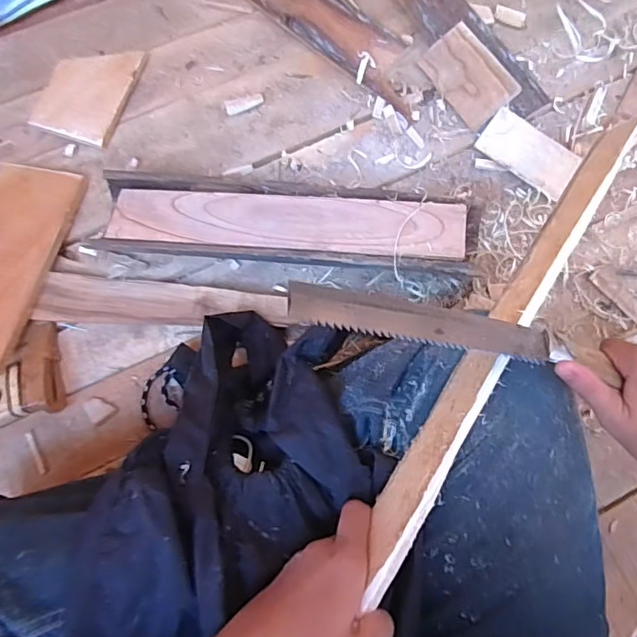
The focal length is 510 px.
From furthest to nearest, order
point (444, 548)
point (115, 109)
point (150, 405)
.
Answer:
point (115, 109) → point (150, 405) → point (444, 548)

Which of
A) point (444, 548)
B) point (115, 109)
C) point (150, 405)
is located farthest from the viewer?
point (115, 109)

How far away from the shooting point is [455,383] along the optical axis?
381 millimetres

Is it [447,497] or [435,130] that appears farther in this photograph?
[435,130]

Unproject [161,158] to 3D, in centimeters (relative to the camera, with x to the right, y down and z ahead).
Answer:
(-19.1, -20.1, 64.4)

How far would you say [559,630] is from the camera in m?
0.36

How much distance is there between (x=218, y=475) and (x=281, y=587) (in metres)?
0.11

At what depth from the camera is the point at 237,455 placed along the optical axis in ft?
1.48

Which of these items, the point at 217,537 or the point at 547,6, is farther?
the point at 547,6

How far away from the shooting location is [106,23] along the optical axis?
2.252ft

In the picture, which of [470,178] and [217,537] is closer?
[217,537]

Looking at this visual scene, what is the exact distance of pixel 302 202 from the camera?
21.89 inches

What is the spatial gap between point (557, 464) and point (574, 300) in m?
0.26

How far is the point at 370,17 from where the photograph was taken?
2.123 ft

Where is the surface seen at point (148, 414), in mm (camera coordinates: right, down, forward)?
(-178, 100, 587)

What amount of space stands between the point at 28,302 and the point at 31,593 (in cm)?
33.1

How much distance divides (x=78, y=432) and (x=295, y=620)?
1.225 ft

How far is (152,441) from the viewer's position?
0.44 meters

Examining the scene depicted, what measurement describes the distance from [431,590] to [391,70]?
1.904 feet

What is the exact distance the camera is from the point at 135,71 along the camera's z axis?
2.164ft

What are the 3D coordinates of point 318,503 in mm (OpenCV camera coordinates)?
(3, 135, 395)

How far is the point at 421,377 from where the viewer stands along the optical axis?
39.7 centimetres

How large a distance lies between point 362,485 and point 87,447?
0.35 m
